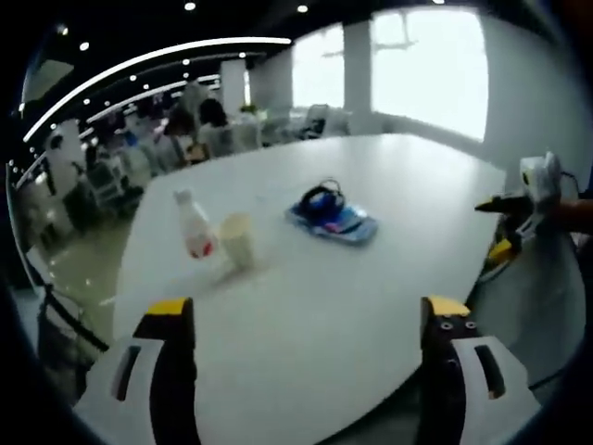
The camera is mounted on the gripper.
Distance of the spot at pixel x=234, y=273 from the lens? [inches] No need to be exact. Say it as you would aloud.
Thirteen inches
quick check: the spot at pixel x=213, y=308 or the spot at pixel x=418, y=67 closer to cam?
The spot at pixel x=213, y=308
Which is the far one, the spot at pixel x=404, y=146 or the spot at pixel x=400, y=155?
The spot at pixel x=404, y=146
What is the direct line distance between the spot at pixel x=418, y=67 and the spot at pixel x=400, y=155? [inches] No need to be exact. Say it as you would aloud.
Seventy-seven inches
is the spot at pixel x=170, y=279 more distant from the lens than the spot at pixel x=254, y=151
No
